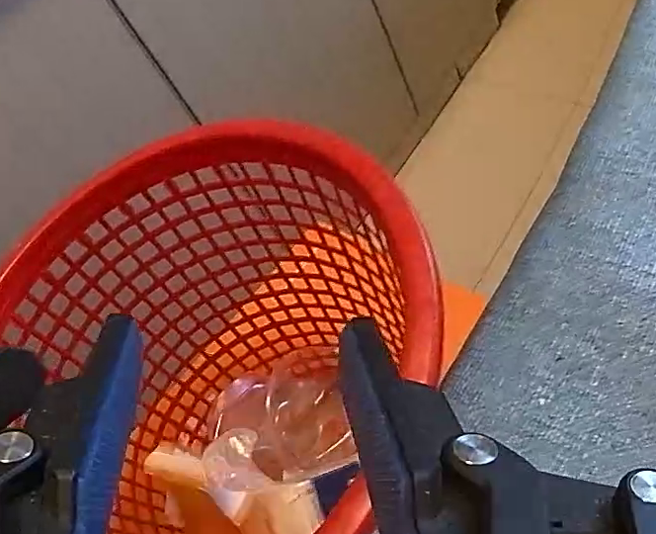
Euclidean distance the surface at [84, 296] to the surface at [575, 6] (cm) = 134.4
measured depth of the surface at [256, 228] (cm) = 26.3
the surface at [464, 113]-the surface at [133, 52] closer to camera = surface at [133, 52]
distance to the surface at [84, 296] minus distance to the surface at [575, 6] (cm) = -96.3
